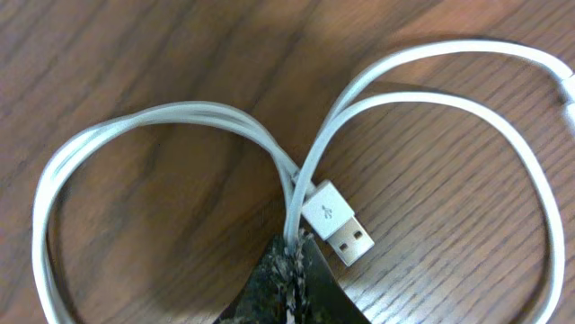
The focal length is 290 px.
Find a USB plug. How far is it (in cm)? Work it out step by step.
Location: (328, 212)
Opposite edges: (313, 194), (360, 255)
Apparent size = √((360 - 313)² + (255 - 194)²) = 77 px
Actual size ≈ 2.6 cm
Distance = focal length × actual size / apparent size = 290 × 2.6 / 77 = 9.8 cm
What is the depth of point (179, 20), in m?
0.095
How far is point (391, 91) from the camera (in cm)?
9.6
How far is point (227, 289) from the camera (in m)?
0.097
